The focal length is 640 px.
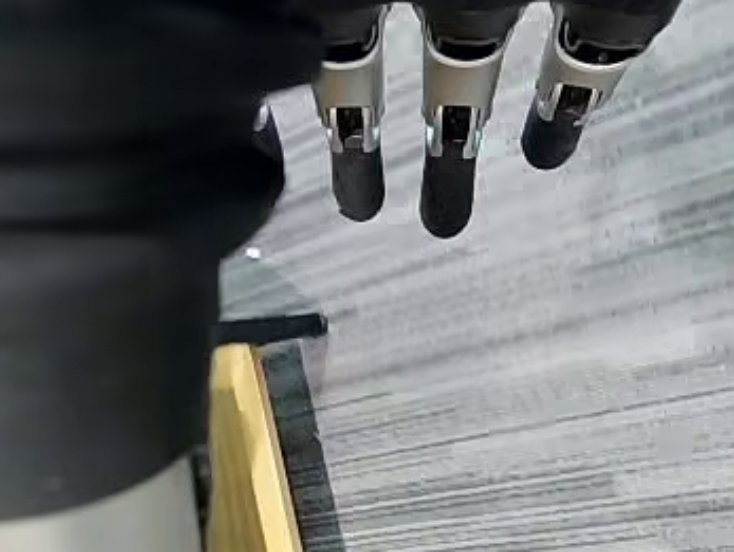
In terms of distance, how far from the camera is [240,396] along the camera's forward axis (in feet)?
2.080

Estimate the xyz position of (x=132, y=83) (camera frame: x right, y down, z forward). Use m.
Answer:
(-0.017, -0.014, 0.046)

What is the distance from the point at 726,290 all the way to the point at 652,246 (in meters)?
0.068

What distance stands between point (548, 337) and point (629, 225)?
12.5 centimetres

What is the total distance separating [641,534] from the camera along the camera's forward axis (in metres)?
0.551

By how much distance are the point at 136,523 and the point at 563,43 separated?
0.111 m

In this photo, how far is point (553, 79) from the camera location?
0.139 meters

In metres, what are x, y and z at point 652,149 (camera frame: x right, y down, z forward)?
(0.247, -0.109, 0.535)

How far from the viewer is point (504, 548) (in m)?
0.614

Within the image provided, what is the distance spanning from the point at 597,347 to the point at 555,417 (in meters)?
0.077

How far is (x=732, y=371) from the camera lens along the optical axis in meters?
0.511

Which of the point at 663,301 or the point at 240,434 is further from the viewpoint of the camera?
the point at 240,434

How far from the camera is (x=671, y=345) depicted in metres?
0.534

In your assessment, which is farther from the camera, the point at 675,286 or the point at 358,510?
the point at 358,510

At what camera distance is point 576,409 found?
576 millimetres

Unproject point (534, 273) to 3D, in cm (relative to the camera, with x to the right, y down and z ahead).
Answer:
(15.7, -0.2, 59.1)

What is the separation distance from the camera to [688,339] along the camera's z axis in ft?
1.727

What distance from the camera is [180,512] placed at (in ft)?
0.218

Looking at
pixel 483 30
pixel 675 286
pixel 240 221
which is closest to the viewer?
pixel 240 221

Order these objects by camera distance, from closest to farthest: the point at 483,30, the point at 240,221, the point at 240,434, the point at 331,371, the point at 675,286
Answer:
1. the point at 240,221
2. the point at 483,30
3. the point at 675,286
4. the point at 240,434
5. the point at 331,371

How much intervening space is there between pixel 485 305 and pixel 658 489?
21.8 centimetres

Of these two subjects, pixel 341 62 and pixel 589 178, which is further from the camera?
pixel 589 178

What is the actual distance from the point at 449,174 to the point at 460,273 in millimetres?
469
